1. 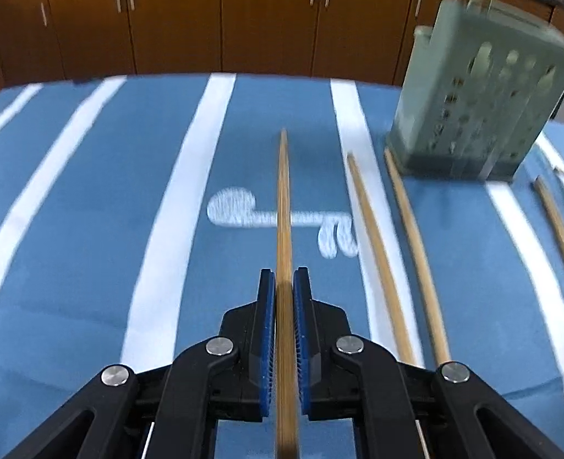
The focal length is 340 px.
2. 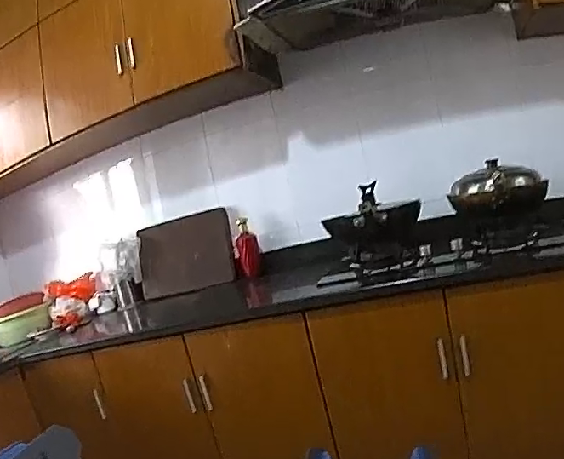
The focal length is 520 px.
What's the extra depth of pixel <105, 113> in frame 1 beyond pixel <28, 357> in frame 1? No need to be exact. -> About 15 cm.
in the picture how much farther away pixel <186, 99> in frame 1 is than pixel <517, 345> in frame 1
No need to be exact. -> 14 cm more distance.
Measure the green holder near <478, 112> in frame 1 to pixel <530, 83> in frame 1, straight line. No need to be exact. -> Straight line: 5 cm.
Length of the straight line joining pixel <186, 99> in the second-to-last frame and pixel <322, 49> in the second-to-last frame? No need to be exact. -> Estimated: 114 cm.
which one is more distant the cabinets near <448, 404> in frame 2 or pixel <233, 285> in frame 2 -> Pixel <233, 285> in frame 2 is the farther one.
